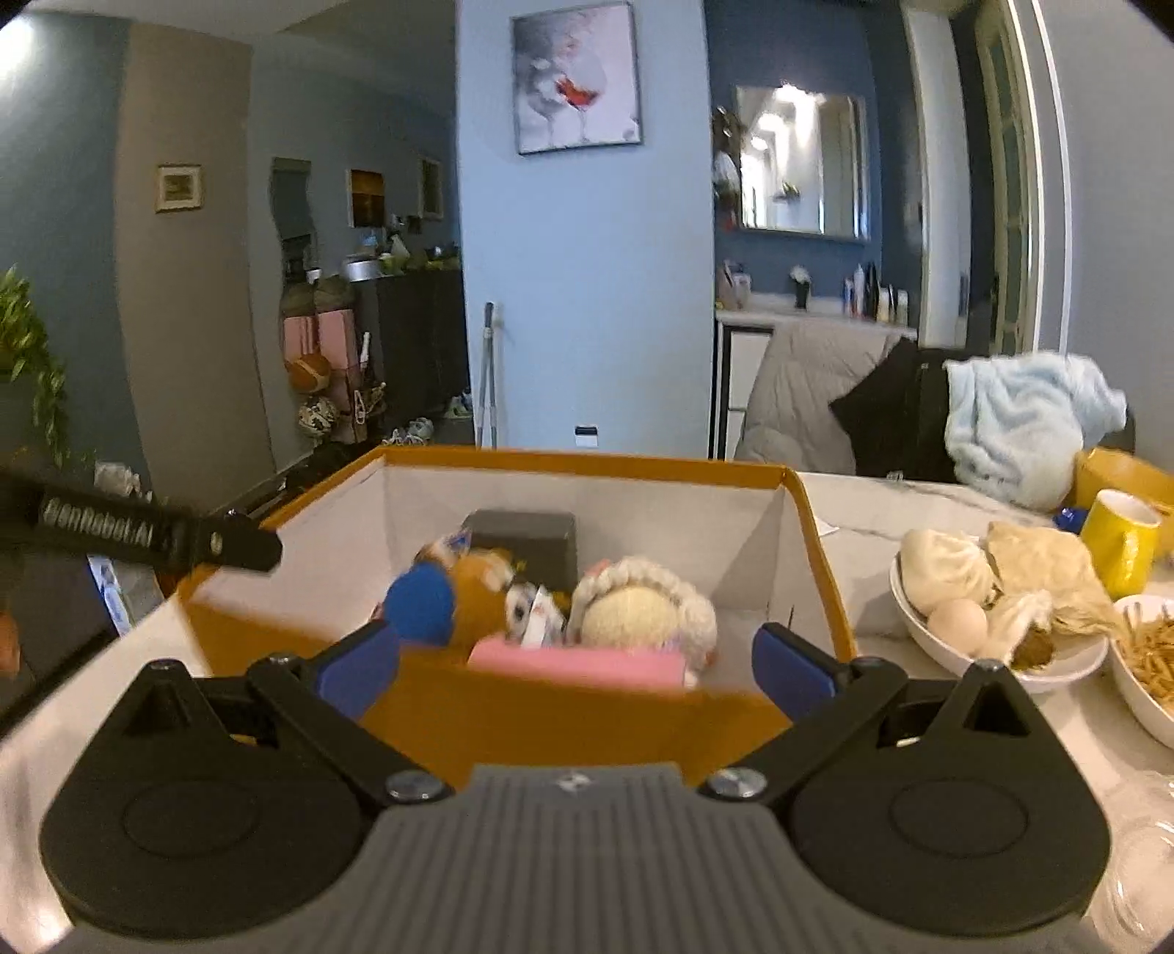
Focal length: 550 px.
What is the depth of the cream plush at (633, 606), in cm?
31.5
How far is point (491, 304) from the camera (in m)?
1.976
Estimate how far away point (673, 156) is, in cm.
161.4
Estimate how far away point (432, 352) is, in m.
3.313
